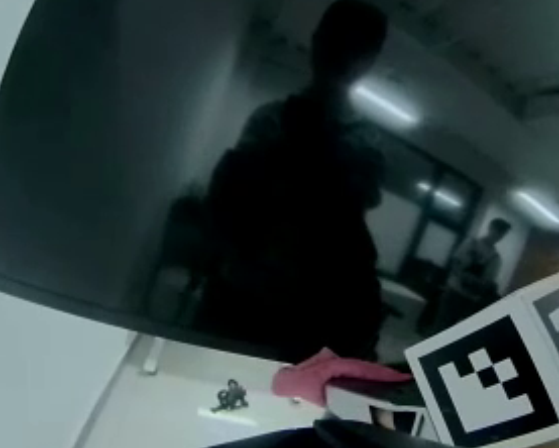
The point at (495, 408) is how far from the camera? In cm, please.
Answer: 10.4 cm
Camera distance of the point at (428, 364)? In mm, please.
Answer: 136 mm
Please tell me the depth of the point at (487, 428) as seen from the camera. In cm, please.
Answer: 10.4 cm
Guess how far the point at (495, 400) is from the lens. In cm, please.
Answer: 10.5 cm
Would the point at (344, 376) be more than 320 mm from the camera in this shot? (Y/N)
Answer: N
